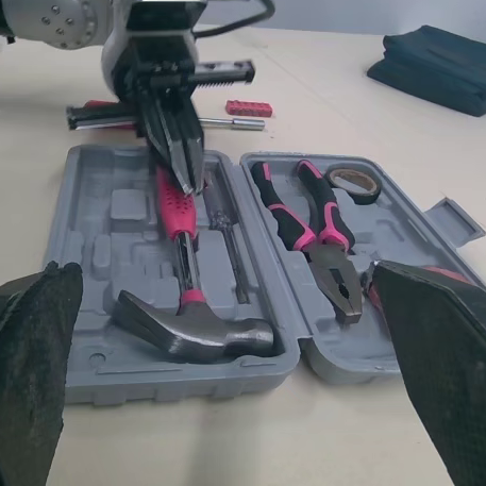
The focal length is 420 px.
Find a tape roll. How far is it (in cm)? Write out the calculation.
Position in the image: (364, 188)
Endpoints: (328, 172), (378, 197)
Size in pixels = sqrt((378 - 328)^2 + (197 - 172)^2) = 56 px
True size: about 4.5 cm
Depth = focal length * true size / size in pixels = 420 * 4.5 / 56 = 33.8 cm
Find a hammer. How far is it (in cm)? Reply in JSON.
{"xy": [194, 334], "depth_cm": 19.2}
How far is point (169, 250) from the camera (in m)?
0.24
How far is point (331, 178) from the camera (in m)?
0.33
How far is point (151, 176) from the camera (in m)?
0.30
